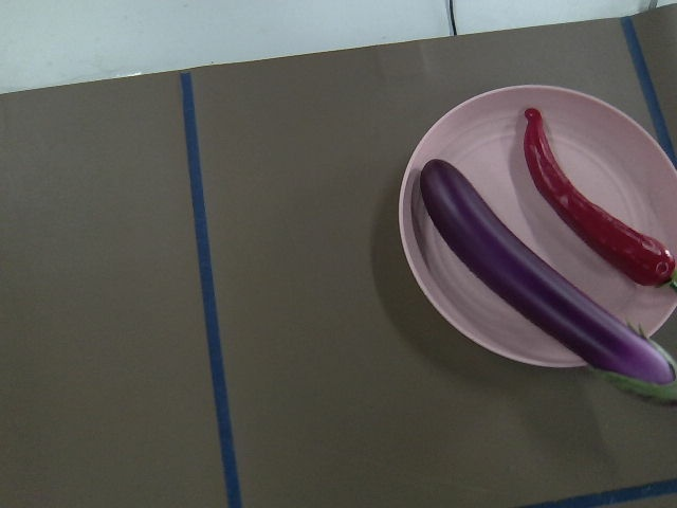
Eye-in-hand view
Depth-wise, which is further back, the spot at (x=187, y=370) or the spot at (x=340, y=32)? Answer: The spot at (x=340, y=32).
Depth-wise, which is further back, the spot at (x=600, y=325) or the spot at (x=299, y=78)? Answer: The spot at (x=299, y=78).
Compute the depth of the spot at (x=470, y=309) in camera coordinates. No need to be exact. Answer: 38 cm.
